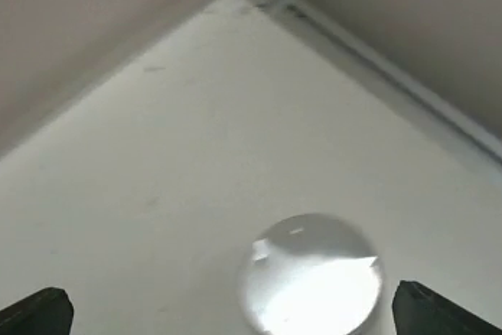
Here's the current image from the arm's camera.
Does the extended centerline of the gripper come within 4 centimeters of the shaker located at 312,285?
No.
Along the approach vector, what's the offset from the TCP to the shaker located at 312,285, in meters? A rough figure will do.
0.05 meters.
